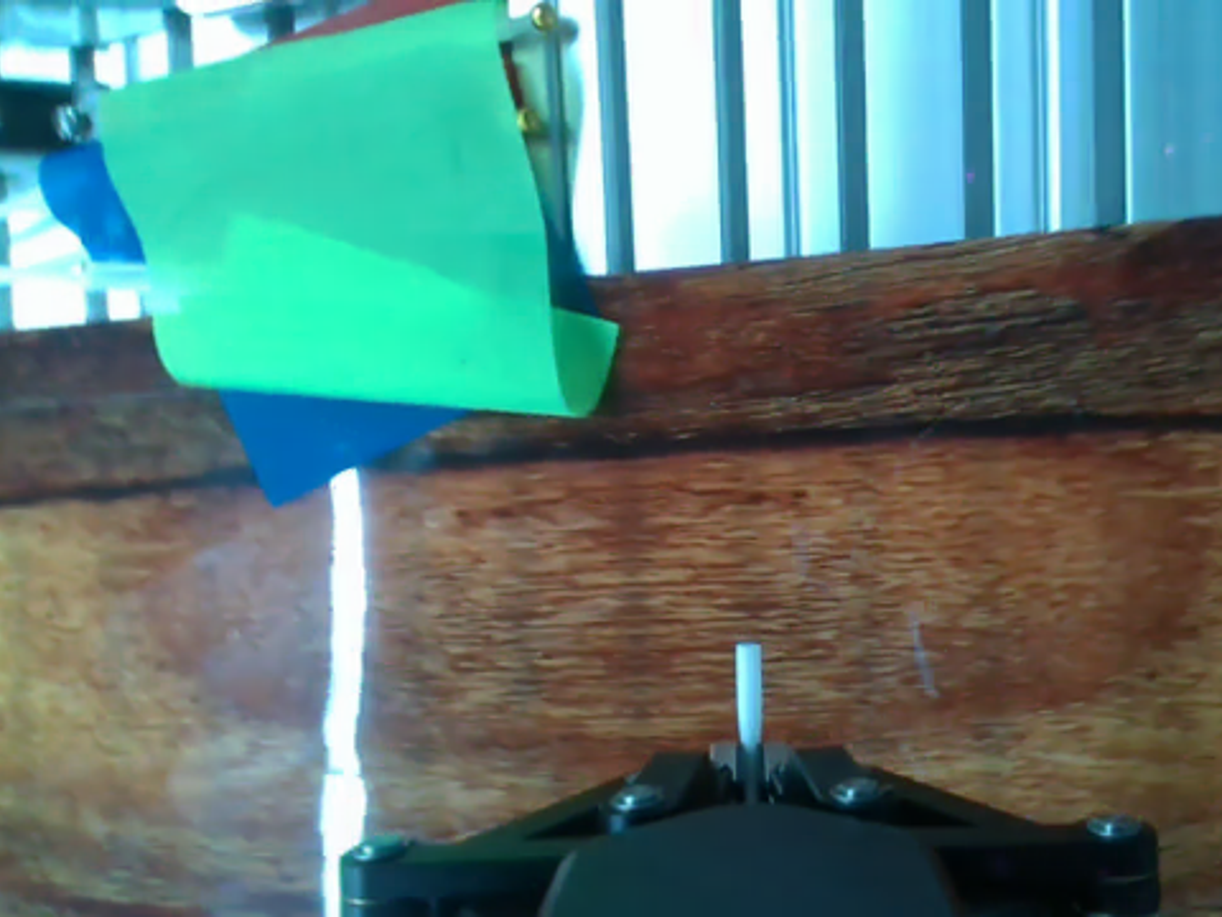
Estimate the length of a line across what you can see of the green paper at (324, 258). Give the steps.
Actual size ≈ 14.1 cm
Opposite edges: (153, 305), (539, 201)
Size in the image = √((539 − 153)² + (305 − 201)²) = 400 px
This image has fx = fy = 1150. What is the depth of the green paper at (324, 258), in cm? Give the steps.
Distance = focal length × actual size ÷ size in the image = 1150 × 14.1 ÷ 400 = 40.5 cm
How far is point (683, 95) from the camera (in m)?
0.382
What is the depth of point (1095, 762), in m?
0.370
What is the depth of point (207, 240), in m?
0.395
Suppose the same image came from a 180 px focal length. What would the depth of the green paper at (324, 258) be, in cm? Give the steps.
Distance = focal length × actual size ÷ size in the image = 180 × 14.1 ÷ 400 = 6.3 cm
